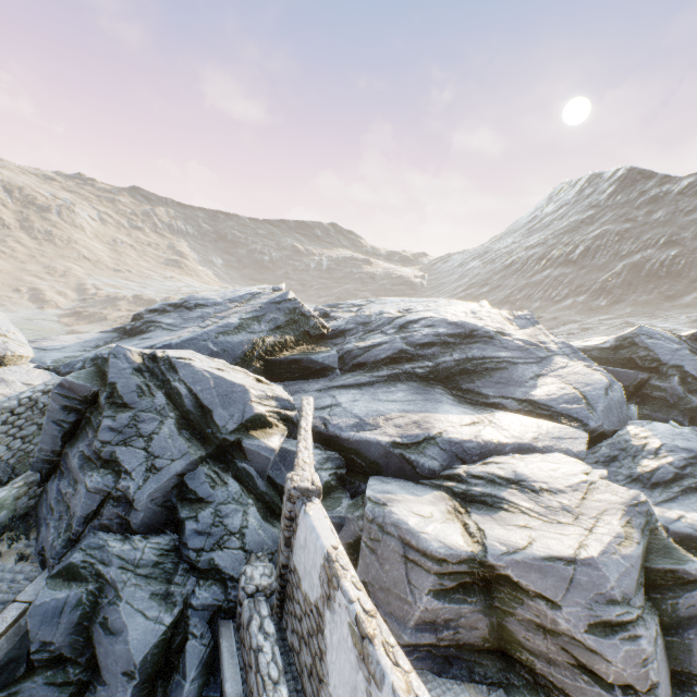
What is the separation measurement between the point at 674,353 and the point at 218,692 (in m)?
23.9

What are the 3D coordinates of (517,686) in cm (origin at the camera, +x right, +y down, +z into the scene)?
(334, 666, 687)

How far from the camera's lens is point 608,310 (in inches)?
2721

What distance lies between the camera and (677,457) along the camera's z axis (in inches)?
499

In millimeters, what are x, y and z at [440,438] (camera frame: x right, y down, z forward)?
(3033, 2961, 11484)

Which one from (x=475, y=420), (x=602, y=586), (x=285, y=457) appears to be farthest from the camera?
(x=475, y=420)

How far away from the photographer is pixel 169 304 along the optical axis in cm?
1944

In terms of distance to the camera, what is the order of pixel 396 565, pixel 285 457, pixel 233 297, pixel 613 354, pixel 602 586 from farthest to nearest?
pixel 613 354, pixel 233 297, pixel 285 457, pixel 396 565, pixel 602 586

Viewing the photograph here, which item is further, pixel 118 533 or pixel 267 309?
pixel 267 309

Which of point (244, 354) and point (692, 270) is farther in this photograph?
point (692, 270)

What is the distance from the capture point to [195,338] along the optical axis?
539 inches

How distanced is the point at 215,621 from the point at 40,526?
18.5 ft

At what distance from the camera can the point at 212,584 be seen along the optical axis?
7723 millimetres

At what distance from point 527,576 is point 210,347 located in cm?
1202

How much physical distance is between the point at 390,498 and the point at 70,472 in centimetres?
875

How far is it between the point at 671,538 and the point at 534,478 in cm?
555

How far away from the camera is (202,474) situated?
8984 mm

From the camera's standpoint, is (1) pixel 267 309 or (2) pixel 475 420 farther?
(1) pixel 267 309

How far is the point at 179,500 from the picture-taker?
859 cm

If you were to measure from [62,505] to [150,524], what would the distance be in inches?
116

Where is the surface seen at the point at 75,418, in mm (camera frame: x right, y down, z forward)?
(-7834, 2017, 10008)

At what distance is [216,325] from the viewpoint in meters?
14.5

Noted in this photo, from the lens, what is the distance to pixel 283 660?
22.7 ft
